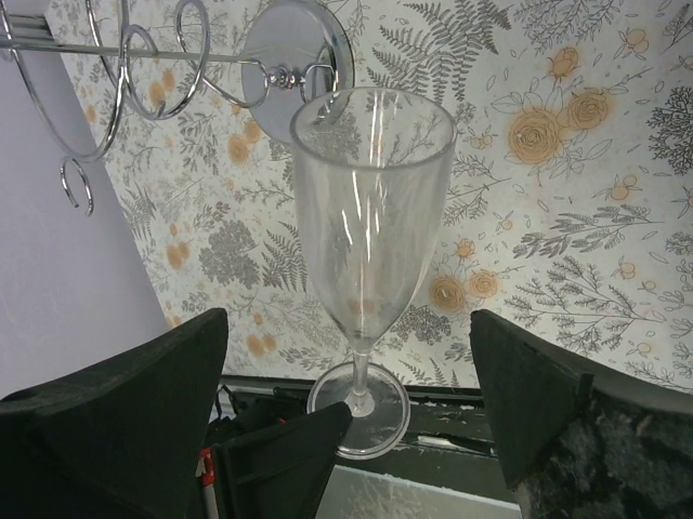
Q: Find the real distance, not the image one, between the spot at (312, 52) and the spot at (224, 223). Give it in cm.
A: Close to 28.9 centimeters.
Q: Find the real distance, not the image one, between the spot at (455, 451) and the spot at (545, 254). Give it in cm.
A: Close to 26.5 centimeters.
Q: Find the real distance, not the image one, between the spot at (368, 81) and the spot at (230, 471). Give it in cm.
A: Close to 35.5 centimeters.
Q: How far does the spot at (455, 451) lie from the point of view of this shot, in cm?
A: About 49.4 centimeters.
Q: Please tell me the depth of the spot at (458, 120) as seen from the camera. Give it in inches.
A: About 14.7 inches.
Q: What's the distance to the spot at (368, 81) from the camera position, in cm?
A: That's 41.3 centimeters.
